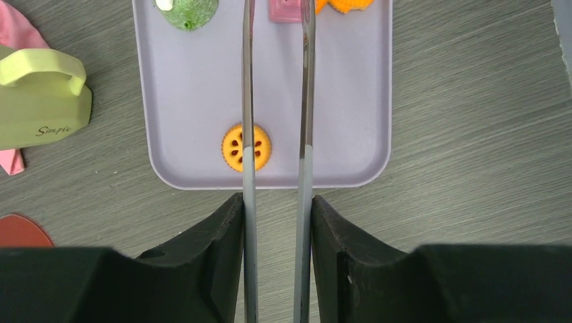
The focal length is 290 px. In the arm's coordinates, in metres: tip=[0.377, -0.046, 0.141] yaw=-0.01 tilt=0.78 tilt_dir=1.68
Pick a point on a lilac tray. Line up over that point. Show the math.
Lilac tray: pixel (195, 88)
Where the gripper would land: (295, 171)
Gap right in the picture ≈ -0.093 m
Gap up in the picture ≈ 0.077 m
Picture right, in the arm's axes = (cos(yaw), sin(yaw)) = (cos(-0.01), sin(-0.01)) = (1.000, -0.010)
Picture up, in the arm's axes = (-sin(yaw), cos(yaw)) = (0.010, 1.000)
Move = gap right · picture right + gap up · picture up = -0.093 · (1.000, -0.010) + 0.077 · (0.010, 1.000) = (-0.092, 0.078) m
Target = tip + move = (0.377, -0.046) + (-0.092, 0.078) = (0.285, 0.032) m
Length of the move = √((-0.092)² + 0.078²) = 0.121 m
Lined up before the move (within 0.02 m)? 0.121 ≥ 0.02, so no
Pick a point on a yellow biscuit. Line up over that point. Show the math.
Yellow biscuit: pixel (233, 145)
Where the gripper would land: (295, 171)
Gap right in the picture ≈ -0.057 m
Gap up in the picture ≈ 0.024 m
Picture right, in the arm's axes = (cos(yaw), sin(yaw)) = (cos(-0.01), sin(-0.01)) = (1.000, -0.010)
Picture up, in the arm's axes = (-sin(yaw), cos(yaw)) = (0.010, 1.000)
Move = gap right · picture right + gap up · picture up = -0.057 · (1.000, -0.010) + 0.024 · (0.010, 1.000) = (-0.057, 0.025) m
Target = tip + move = (0.377, -0.046) + (-0.057, 0.025) = (0.320, -0.021) m
Length of the move = √((-0.057)² + 0.025²) = 0.062 m
Lined up before the move (within 0.02 m)? 0.062 ≥ 0.02, so no
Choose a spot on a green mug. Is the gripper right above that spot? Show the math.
Green mug: pixel (40, 101)
Where the gripper would land: (295, 171)
Gap right in the picture ≈ -0.190 m
Gap up in the picture ≈ 0.060 m
Picture right, in the arm's axes = (cos(yaw), sin(yaw)) = (cos(-0.01), sin(-0.01)) = (1.000, -0.010)
Picture up, in the arm's axes = (-sin(yaw), cos(yaw)) = (0.010, 1.000)
Move = gap right · picture right + gap up · picture up = -0.190 · (1.000, -0.010) + 0.060 · (0.010, 1.000) = (-0.189, 0.062) m
Target = tip + move = (0.377, -0.046) + (-0.189, 0.062) = (0.188, 0.016) m
Length of the move = √((-0.189)² + 0.062²) = 0.199 m
Lined up (within 0.02 m)? 0.199 ≥ 0.02, so no
